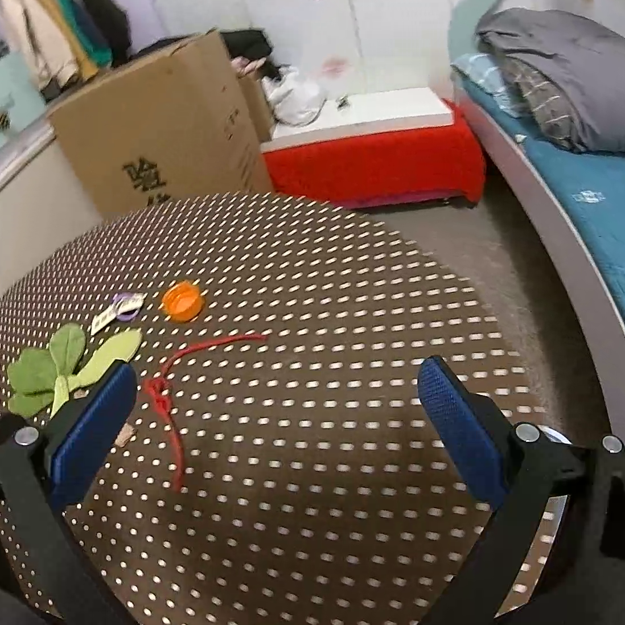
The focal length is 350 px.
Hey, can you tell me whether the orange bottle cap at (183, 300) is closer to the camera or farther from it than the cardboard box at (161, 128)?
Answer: closer
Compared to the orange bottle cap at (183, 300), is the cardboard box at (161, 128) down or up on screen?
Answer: up
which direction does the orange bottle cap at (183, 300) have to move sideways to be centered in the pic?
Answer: right
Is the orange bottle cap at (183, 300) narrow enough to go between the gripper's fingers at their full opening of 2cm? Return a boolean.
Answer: false
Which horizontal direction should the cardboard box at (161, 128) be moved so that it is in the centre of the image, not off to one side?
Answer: right
